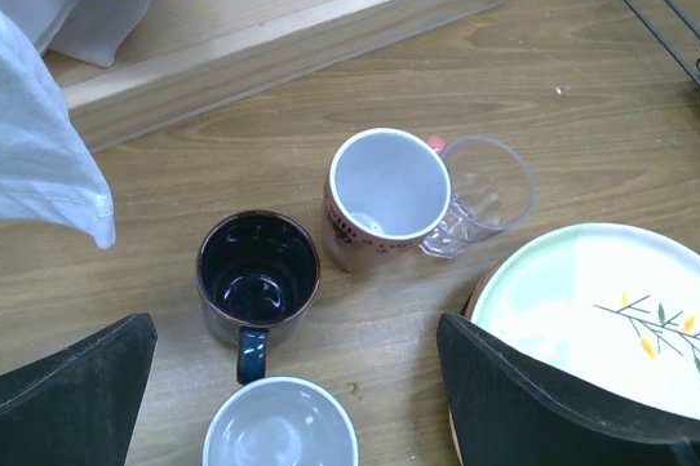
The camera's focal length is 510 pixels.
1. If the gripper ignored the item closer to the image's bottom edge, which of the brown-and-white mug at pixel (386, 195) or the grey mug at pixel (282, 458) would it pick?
the brown-and-white mug
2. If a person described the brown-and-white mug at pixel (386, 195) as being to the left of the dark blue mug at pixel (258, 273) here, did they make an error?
yes
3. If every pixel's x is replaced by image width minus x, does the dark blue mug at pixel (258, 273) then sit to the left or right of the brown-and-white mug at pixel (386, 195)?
right
